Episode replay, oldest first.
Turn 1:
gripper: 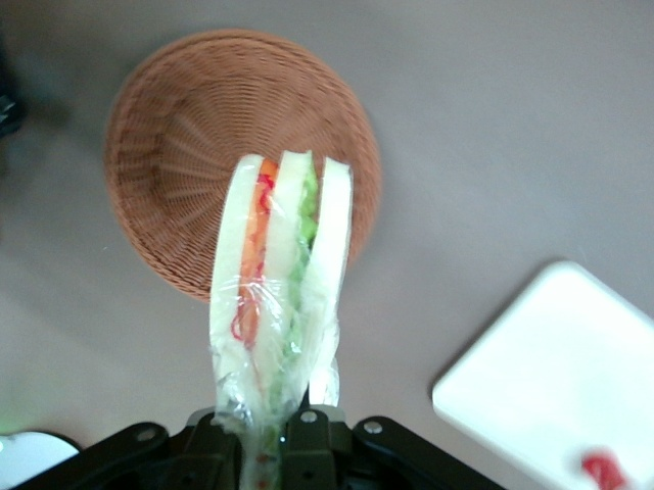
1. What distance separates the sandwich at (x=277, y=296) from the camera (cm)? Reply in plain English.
Seen from the camera, the sandwich at (x=277, y=296) lies at a depth of 13 cm.
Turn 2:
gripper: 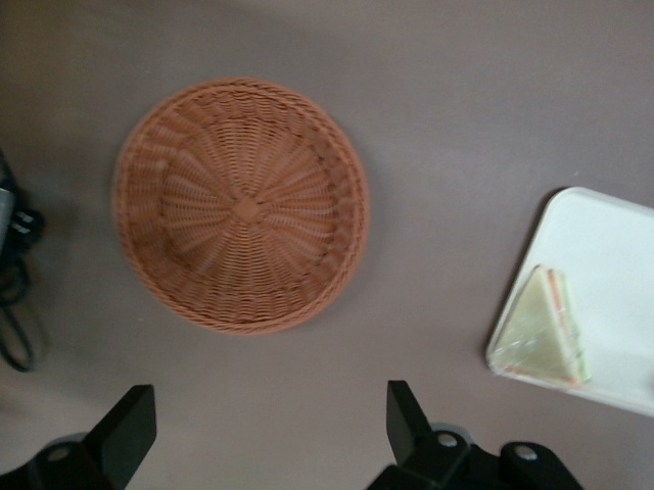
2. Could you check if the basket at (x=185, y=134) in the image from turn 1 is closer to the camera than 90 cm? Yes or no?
Yes.
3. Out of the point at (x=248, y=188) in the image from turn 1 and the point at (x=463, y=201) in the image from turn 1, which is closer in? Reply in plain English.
From the camera's viewpoint, the closer of the point at (x=248, y=188) in the image from turn 1 and the point at (x=463, y=201) in the image from turn 1 is the point at (x=248, y=188) in the image from turn 1.
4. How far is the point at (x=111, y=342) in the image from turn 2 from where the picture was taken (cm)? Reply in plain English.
The distance from the camera to the point at (x=111, y=342) in the image from turn 2 is 55 cm.
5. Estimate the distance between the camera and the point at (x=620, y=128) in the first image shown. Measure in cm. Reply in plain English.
The point at (x=620, y=128) in the first image shown has a depth from the camera of 44 cm.
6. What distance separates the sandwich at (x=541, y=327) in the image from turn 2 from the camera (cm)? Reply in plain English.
The z-distance from the camera to the sandwich at (x=541, y=327) in the image from turn 2 is 54 cm.
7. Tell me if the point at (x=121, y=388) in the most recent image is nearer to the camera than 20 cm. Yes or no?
No.
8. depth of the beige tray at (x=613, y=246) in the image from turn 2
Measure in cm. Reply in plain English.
Measured from the camera, the beige tray at (x=613, y=246) in the image from turn 2 is 51 cm away.
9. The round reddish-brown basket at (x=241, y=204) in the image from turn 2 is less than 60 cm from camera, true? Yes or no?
Yes.
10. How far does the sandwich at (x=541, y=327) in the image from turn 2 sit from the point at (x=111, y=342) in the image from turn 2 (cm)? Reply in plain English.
A string stretched from the point at (x=111, y=342) in the image from turn 2 to the sandwich at (x=541, y=327) in the image from turn 2 would measure 59 cm.
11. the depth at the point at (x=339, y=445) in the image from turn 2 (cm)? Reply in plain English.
Looking through the camera, the point at (x=339, y=445) in the image from turn 2 is about 58 cm away.
